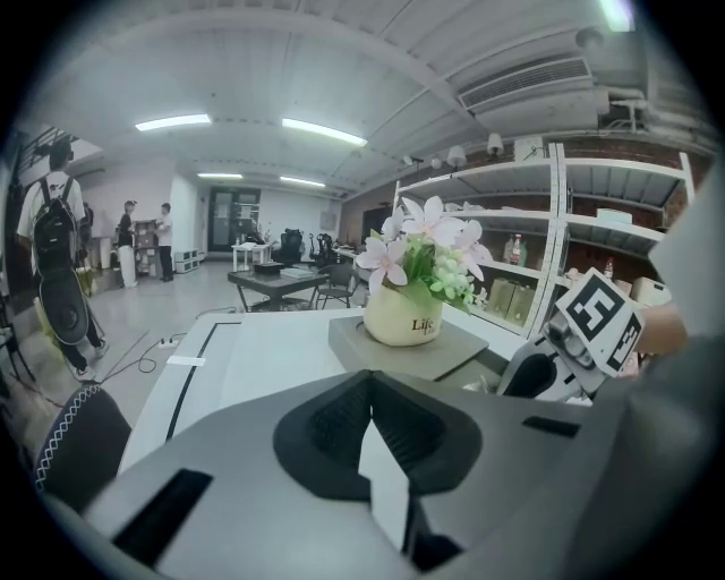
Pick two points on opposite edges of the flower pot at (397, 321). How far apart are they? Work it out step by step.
Physical span ~ 12.3 cm
Edges: (364, 310), (440, 330)
Span in pixels = sqrt((440 - 364)**2 + (330 - 310)**2) = 79 px
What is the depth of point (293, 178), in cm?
381.9
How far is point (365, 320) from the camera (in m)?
0.263
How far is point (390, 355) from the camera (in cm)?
21.5
